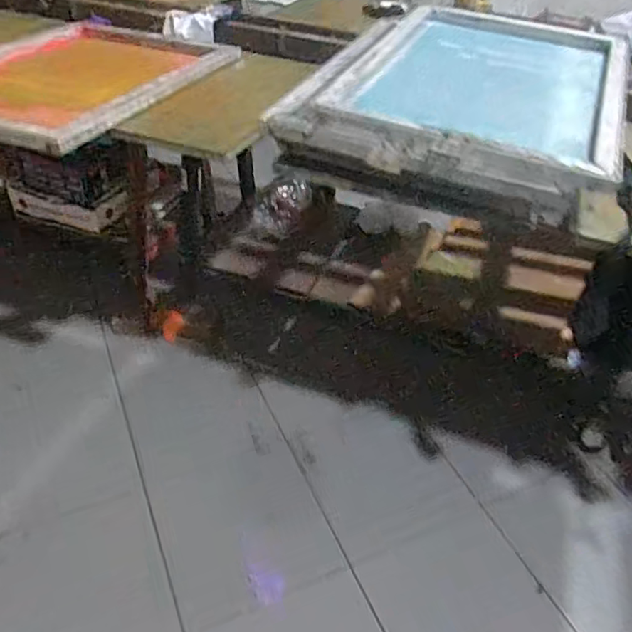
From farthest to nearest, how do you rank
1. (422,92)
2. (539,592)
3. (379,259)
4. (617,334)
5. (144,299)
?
(144,299) > (379,259) > (617,334) > (539,592) > (422,92)

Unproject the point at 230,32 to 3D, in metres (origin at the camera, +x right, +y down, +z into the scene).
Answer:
(-0.236, -0.779, 1.534)

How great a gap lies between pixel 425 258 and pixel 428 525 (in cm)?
79.6

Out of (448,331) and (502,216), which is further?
(448,331)

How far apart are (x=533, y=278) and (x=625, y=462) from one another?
61.3 centimetres

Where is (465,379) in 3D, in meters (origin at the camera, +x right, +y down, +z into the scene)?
(0.462, 0.197, 1.761)

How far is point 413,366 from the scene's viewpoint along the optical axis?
182.7 centimetres

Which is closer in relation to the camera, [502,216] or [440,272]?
[502,216]

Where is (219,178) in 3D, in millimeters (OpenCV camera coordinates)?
(-360, -514, 2101)

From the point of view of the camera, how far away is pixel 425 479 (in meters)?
1.704

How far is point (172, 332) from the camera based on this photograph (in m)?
2.032

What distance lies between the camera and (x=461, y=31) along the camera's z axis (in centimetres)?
123.0

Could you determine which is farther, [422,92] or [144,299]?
[144,299]

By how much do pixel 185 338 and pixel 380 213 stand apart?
81.7 centimetres

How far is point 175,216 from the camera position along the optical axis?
2013 millimetres

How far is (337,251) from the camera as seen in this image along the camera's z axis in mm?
1974

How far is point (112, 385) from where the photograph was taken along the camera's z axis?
5.883ft

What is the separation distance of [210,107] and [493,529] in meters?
1.293

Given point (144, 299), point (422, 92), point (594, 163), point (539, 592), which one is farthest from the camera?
point (144, 299)

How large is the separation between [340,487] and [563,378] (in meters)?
0.748

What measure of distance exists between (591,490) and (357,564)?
2.322 feet

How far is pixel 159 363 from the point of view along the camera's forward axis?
1.964m

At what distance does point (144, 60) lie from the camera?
1305mm
